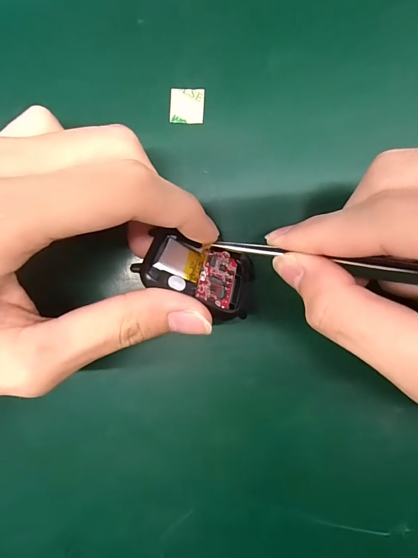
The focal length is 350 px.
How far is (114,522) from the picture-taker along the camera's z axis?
175mm

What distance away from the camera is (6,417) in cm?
17.4

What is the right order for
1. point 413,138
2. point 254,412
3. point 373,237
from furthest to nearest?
point 413,138, point 254,412, point 373,237

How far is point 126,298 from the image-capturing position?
0.126 metres

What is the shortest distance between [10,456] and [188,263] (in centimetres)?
13.8

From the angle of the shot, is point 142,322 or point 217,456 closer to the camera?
point 142,322

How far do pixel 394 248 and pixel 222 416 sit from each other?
110 millimetres

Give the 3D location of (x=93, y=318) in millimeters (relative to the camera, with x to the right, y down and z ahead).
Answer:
(-41, 14, 125)

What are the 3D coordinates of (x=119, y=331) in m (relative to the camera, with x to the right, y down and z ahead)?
(-0.032, 0.019, 0.125)

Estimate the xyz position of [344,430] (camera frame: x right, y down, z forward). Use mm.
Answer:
(63, 70, 163)

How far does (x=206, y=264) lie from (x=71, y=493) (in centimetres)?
13.7

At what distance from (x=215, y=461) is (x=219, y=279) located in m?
0.091

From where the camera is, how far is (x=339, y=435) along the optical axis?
0.163 metres

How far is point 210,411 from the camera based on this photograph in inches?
6.66

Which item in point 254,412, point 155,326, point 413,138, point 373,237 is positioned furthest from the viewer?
point 413,138

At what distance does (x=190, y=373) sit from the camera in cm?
17.0

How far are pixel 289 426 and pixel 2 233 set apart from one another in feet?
0.474

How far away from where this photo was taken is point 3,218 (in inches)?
3.82

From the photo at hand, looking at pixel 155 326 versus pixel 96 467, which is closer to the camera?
pixel 155 326

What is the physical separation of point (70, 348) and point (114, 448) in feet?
0.262

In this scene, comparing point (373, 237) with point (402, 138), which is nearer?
point (373, 237)

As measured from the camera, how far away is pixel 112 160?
107 millimetres

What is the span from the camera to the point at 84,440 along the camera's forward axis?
17.7cm
